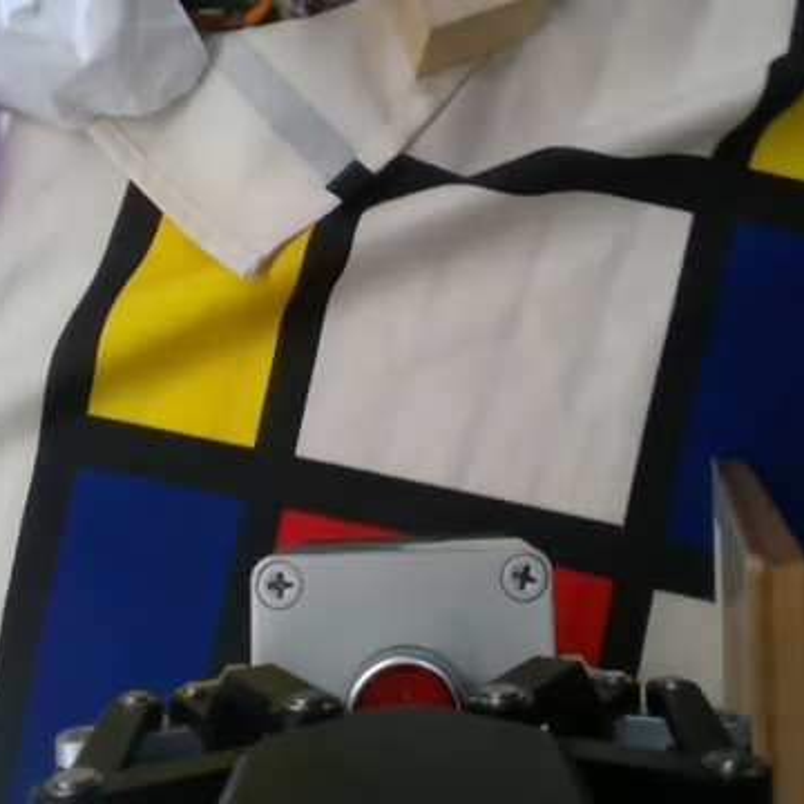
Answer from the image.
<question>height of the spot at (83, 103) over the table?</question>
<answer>Its height is 2.5 cm.</answer>
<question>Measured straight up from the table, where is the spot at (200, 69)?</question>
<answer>Its height is 1.6 cm.</answer>
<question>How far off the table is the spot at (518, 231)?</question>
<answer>Its height is 0.0 cm.</answer>
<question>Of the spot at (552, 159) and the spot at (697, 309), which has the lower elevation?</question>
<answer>The spot at (697, 309) is lower.</answer>
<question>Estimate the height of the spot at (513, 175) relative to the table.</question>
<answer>Its height is 1.8 cm.</answer>
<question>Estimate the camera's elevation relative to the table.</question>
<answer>It's 49.7 cm up.</answer>
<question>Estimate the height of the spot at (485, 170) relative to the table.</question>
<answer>It's 1.5 cm up.</answer>
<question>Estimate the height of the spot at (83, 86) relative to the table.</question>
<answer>Its height is 3.5 cm.</answer>
